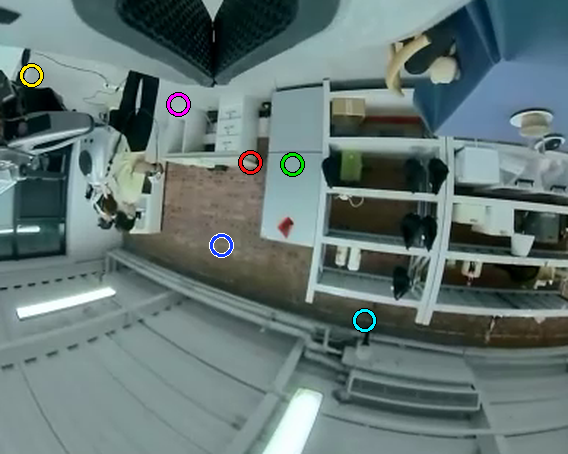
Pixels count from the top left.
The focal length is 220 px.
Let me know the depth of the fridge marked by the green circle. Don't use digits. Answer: two hundred one centimetres
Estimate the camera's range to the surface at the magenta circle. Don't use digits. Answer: two hundred thirty centimetres
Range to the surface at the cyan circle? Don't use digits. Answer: two hundred fifty-seven centimetres
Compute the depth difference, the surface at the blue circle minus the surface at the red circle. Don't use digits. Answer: fifty-four centimetres
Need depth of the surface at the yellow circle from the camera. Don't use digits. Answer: ninety-five centimetres
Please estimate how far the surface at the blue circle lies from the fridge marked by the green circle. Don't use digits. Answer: one hundred sixty-four centimetres
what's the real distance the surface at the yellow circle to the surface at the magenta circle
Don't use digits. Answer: one hundred eighty centimetres
